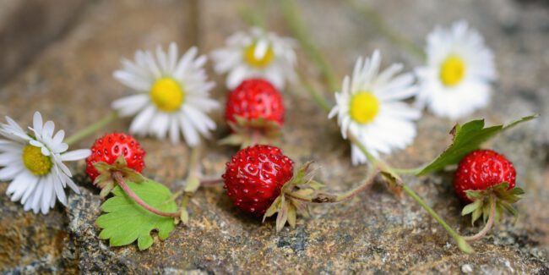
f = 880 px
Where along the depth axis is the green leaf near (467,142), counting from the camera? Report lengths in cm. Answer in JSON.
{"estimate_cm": 15}
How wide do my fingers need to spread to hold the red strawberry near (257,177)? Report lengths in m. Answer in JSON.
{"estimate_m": 0.01}
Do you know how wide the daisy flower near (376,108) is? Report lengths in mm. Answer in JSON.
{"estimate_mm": 21}
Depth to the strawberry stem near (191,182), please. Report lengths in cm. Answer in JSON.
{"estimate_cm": 16}
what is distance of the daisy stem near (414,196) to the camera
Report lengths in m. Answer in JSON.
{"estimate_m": 0.15}
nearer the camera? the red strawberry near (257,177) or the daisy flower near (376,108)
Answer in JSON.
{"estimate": "red strawberry"}
